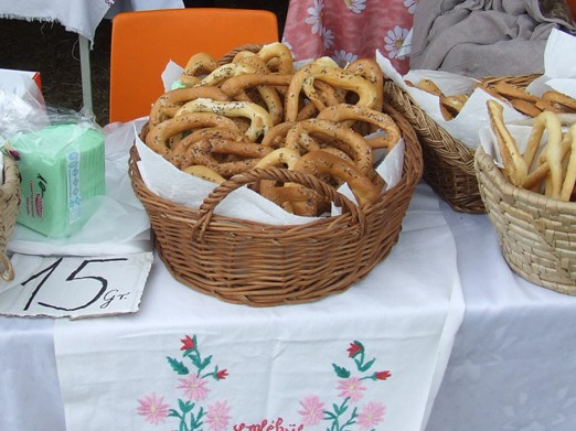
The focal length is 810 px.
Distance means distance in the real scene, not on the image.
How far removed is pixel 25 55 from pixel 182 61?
2829 millimetres

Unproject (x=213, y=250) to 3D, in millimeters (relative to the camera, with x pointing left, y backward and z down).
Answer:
(119, -1294, 56)

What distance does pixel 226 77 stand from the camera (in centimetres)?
160

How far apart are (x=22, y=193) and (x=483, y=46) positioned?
1.61 metres

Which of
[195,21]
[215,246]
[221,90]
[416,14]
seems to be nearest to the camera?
[215,246]

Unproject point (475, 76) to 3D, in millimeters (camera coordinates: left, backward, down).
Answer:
(-576, -2518, -429)

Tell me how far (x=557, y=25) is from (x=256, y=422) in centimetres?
173

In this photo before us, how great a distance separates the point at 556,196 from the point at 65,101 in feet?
11.3

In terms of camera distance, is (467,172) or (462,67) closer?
(467,172)

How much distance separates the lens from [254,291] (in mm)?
1335

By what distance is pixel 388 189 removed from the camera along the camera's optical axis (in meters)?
1.35

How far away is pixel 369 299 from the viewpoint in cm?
138

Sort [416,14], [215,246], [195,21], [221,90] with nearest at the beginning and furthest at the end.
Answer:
[215,246], [221,90], [195,21], [416,14]

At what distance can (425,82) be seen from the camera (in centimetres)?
167

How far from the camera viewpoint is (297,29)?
328 centimetres

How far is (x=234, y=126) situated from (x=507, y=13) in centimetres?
155

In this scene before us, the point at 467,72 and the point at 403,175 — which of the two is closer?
the point at 403,175

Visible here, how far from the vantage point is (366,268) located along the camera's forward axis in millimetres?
1400

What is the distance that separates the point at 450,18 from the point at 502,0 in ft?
0.58

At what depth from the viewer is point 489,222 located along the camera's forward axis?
158cm

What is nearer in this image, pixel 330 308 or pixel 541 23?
pixel 330 308

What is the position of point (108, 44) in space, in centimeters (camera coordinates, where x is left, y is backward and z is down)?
(110, -489, -105)

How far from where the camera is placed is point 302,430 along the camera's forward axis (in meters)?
1.43
